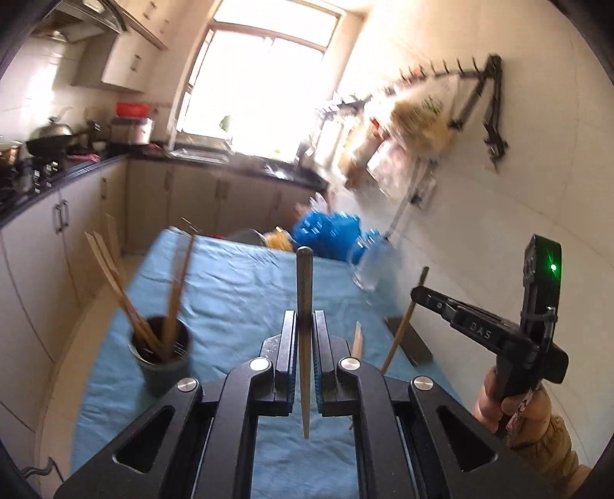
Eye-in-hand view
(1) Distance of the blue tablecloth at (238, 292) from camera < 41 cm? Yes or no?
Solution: no
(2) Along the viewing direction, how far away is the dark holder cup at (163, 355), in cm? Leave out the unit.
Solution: 24.3
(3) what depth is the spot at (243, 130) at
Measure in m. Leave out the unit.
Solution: 1.849
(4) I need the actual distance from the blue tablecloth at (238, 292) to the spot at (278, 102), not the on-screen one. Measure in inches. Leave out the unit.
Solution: 76.6
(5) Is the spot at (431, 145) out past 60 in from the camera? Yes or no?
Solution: no
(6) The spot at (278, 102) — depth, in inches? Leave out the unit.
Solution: 70.3
